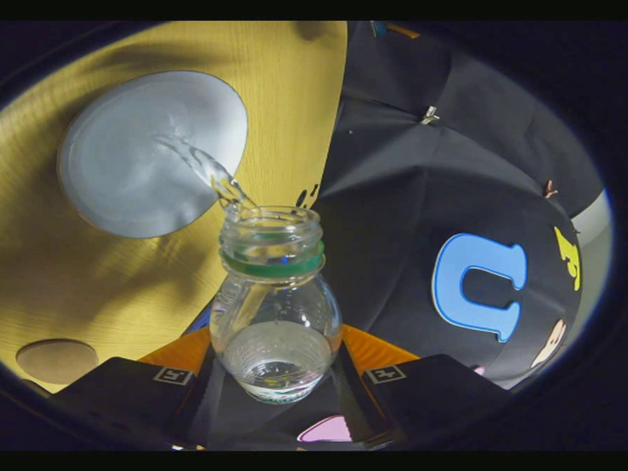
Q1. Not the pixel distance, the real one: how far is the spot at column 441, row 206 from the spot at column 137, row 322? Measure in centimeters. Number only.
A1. 69.7

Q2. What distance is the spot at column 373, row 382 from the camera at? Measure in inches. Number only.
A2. 2.5

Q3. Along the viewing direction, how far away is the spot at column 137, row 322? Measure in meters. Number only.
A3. 0.133

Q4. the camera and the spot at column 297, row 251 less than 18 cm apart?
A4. yes

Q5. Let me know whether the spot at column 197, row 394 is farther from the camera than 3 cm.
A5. yes

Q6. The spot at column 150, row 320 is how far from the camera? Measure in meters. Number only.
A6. 0.153

